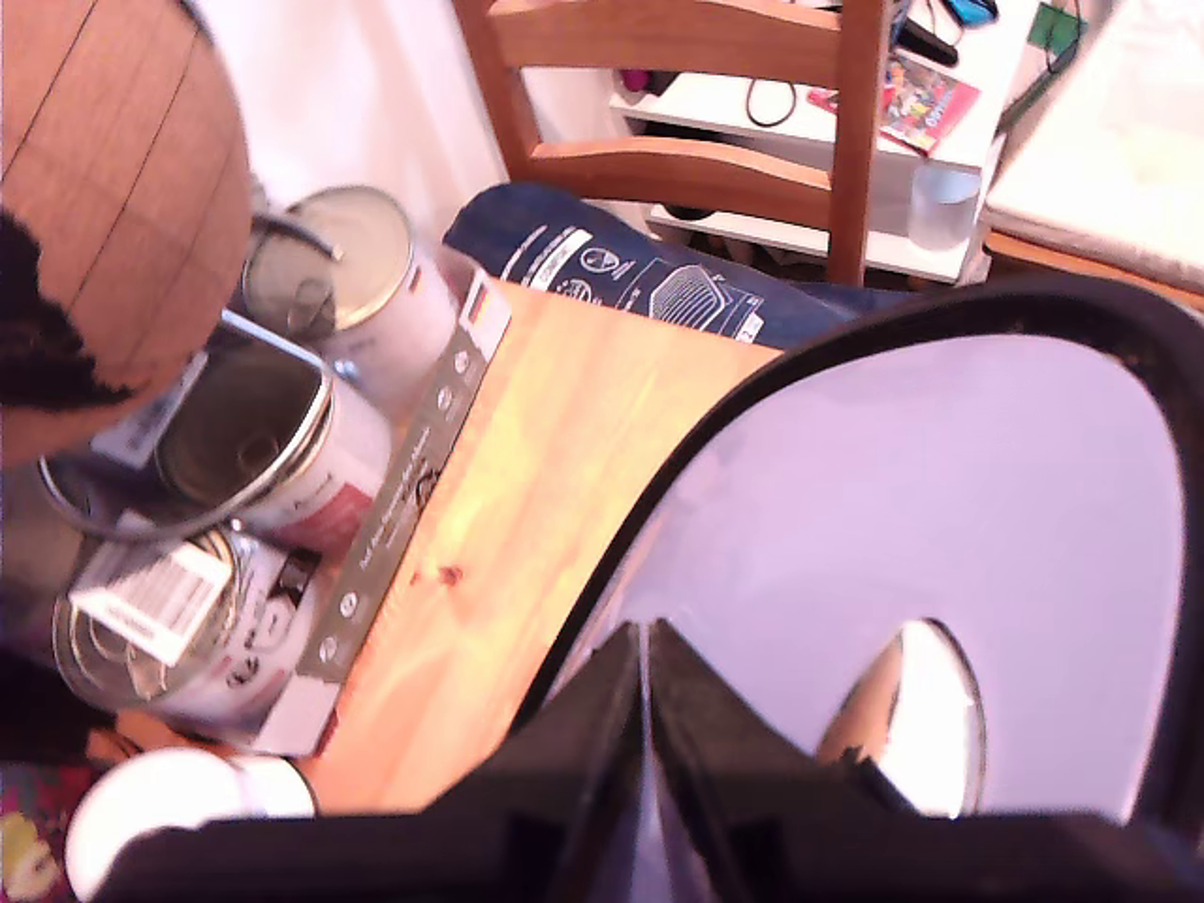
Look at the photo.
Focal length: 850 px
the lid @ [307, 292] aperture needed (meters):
0.097
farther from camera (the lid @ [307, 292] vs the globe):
lid
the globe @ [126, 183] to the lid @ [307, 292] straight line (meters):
0.195
